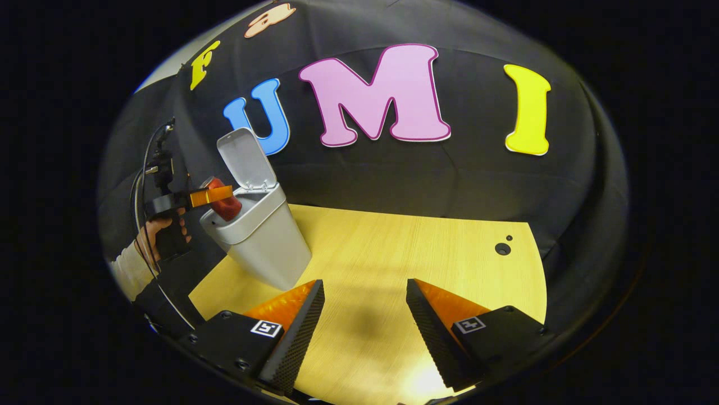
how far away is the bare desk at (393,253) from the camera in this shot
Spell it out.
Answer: twenty-one inches
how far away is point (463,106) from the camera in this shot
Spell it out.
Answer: thirteen inches
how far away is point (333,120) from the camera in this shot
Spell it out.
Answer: eighteen inches
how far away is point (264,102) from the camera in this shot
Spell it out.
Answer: eighteen inches
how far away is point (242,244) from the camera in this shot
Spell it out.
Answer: thirteen inches
